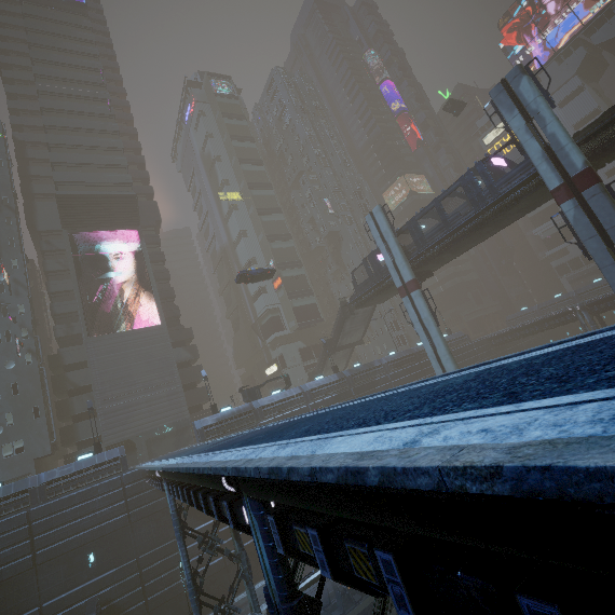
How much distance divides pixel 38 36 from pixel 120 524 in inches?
2565

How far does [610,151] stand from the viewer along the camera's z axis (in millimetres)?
21926

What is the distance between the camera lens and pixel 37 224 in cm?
4400

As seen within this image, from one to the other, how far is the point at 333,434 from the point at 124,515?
29.9m

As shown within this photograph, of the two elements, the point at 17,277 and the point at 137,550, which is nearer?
the point at 137,550

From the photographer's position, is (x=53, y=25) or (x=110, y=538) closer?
(x=110, y=538)

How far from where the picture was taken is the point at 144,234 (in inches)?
2003

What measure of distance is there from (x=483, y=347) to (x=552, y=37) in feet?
231

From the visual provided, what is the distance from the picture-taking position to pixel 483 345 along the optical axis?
54.0 meters

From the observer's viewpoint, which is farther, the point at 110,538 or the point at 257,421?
the point at 257,421

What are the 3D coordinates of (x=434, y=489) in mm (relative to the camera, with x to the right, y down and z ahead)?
(605, 873, 1688)

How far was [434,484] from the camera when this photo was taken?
1684 mm

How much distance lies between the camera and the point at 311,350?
62.7 metres

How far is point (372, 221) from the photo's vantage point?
34.2 meters

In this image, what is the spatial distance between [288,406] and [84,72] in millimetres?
56223

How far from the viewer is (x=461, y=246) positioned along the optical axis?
101 ft

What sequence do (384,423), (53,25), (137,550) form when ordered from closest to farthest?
1. (384,423)
2. (137,550)
3. (53,25)

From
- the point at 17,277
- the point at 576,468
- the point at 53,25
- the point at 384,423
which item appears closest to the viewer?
the point at 576,468

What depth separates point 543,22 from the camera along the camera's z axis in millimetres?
75224

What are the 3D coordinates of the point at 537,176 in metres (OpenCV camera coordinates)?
(15.19, -8.68, 23.48)

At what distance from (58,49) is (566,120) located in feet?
311

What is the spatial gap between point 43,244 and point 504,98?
51658 millimetres

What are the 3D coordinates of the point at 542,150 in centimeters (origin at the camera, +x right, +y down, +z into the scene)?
(1435, -964, 2178)
